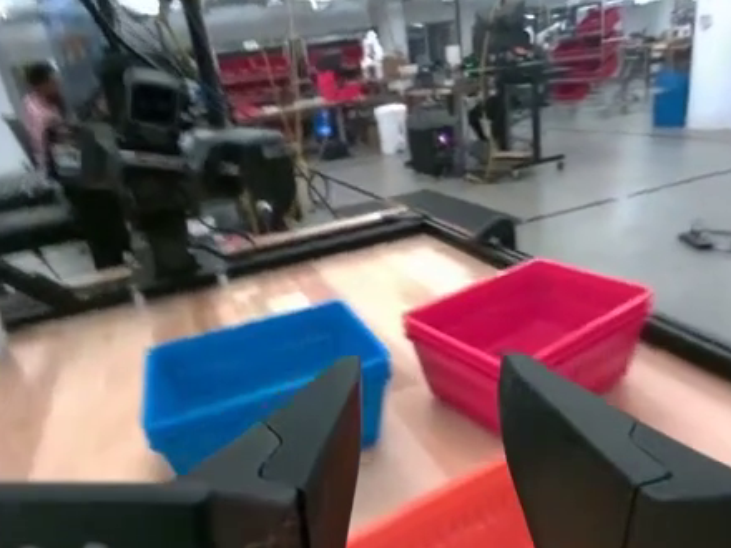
(1) If I'm looking through this camera, how far away is the spot at (x=263, y=93)?
A. 12.1 feet
B. 20.4 feet
C. 7.2 feet
Solution: A
(2) I'd like the distance from the camera to the spot at (x=595, y=540).
Solution: 0.2 feet.
(3) does the spot at (x=399, y=163) exceed 8 feet in distance from the camera
A. Yes
B. No
Solution: A
(4) distance the spot at (x=547, y=274) and the spot at (x=489, y=20)
A. 23.4 feet
B. 12.1 feet
Solution: B
(5) The spot at (x=303, y=45) further away than the spot at (x=547, y=274)?
A. Yes
B. No
Solution: A
